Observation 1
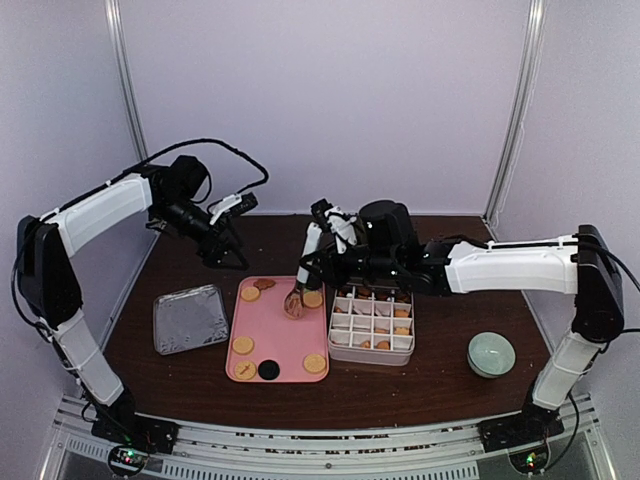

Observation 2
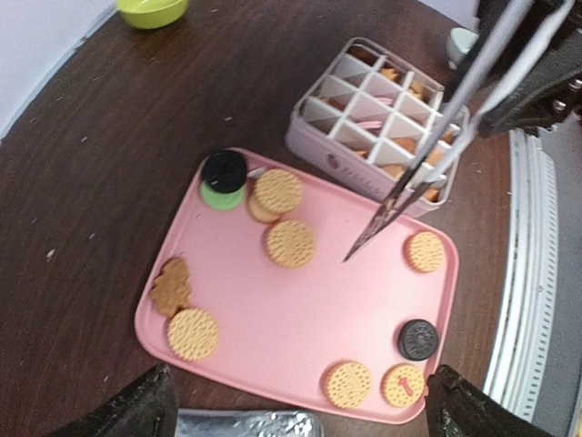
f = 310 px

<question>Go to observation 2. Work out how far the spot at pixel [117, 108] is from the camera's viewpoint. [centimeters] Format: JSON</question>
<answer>{"result_cm": 31.0}</answer>
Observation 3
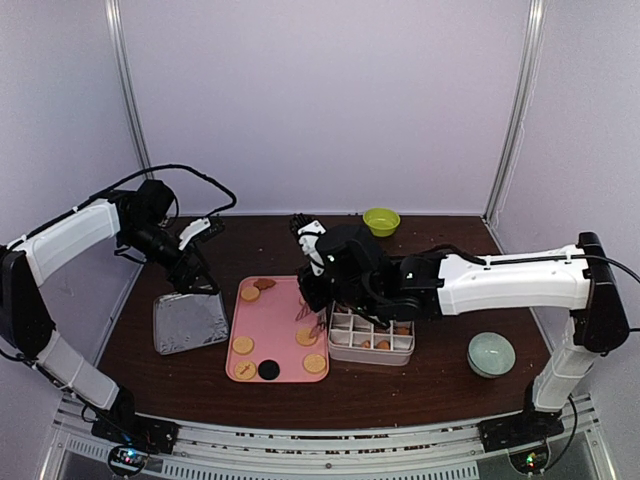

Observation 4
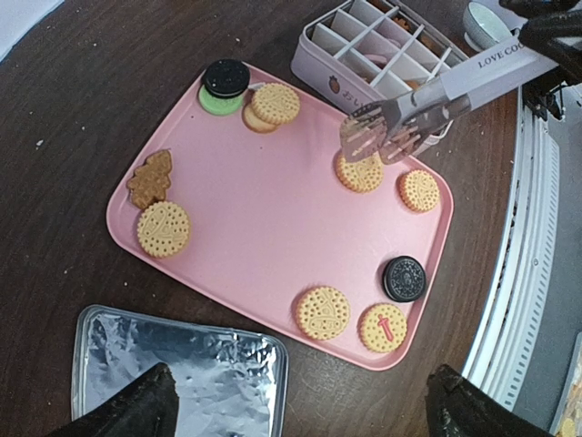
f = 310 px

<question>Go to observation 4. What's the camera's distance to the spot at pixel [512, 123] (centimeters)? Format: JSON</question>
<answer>{"result_cm": 40.6}</answer>
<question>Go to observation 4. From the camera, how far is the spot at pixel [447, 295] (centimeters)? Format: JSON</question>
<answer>{"result_cm": 30.4}</answer>
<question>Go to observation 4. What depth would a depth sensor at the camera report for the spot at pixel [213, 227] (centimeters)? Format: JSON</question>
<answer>{"result_cm": 25.8}</answer>
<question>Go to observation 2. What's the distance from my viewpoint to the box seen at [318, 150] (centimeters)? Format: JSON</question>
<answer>{"result_cm": 30.8}</answer>
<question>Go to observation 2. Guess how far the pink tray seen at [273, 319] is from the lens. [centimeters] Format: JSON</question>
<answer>{"result_cm": 27.9}</answer>
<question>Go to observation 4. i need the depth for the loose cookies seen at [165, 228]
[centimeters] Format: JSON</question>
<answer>{"result_cm": 23.8}</answer>
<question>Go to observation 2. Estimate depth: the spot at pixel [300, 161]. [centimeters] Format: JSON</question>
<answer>{"result_cm": 33.5}</answer>
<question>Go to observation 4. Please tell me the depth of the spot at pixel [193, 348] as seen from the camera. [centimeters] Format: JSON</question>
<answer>{"result_cm": 23.4}</answer>
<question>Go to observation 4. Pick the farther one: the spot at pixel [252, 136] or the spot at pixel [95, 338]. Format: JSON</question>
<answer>{"result": "spot at pixel [252, 136]"}</answer>
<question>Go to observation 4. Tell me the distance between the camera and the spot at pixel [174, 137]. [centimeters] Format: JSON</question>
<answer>{"result_cm": 26.6}</answer>
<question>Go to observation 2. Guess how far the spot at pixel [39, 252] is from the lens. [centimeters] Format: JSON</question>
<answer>{"result_cm": 24.8}</answer>
